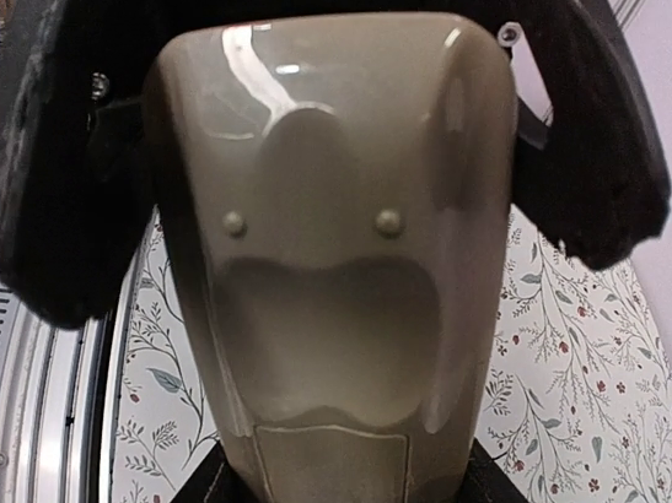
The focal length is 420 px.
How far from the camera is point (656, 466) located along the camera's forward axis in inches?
14.69

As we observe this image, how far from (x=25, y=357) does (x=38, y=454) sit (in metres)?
0.09

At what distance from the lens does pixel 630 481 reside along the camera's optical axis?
35.7 cm

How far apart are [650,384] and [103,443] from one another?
644 millimetres

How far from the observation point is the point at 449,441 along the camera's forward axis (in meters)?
0.06

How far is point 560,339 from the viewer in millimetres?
452

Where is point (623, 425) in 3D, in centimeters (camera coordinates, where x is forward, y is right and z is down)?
(40.0, 35.1, 21.7)

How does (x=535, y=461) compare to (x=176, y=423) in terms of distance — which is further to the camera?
(x=535, y=461)

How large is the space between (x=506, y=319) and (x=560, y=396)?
0.368 ft

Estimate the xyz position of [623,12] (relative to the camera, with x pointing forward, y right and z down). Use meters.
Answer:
(0.544, 0.519, -0.428)

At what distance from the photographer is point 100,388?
0.31 metres

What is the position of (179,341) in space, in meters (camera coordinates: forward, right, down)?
(0.349, -0.138, 0.080)

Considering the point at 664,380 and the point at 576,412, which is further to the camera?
the point at 664,380

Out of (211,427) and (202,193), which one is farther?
(211,427)

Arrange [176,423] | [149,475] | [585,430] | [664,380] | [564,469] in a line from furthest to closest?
[664,380] → [585,430] → [564,469] → [176,423] → [149,475]

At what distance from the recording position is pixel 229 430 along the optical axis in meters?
0.06

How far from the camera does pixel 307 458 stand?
6.1cm

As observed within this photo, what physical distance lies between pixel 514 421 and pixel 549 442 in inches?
2.05

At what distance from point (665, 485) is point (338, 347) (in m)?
0.59

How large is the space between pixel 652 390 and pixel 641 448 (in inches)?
3.71

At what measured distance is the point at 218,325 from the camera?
0.05m

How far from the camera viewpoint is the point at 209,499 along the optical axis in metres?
0.07

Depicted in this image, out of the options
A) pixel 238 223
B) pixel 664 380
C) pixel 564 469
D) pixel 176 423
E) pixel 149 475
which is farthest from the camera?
pixel 664 380
